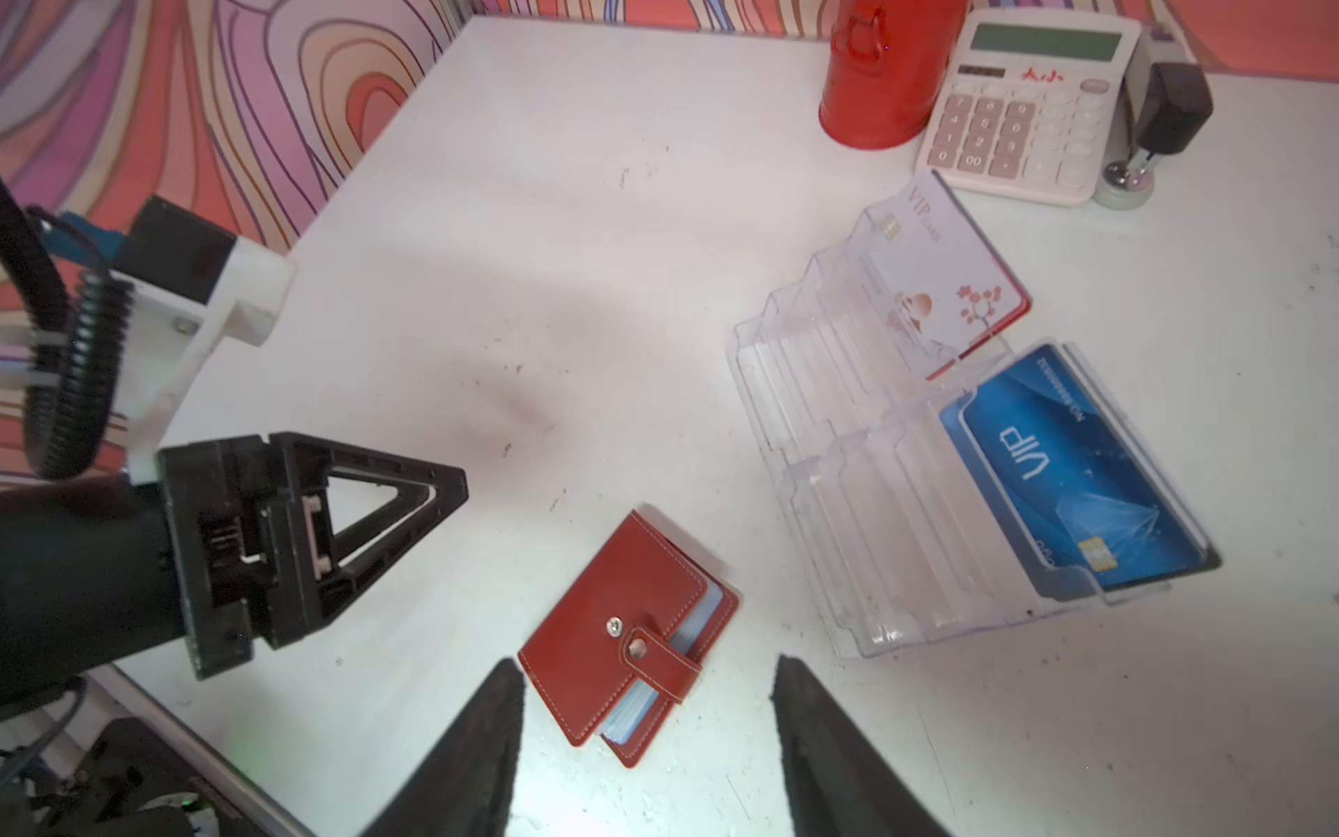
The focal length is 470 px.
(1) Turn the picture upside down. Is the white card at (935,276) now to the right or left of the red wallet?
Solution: left
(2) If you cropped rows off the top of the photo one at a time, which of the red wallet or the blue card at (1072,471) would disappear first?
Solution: the blue card
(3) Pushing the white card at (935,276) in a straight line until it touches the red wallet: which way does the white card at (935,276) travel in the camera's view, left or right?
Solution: left
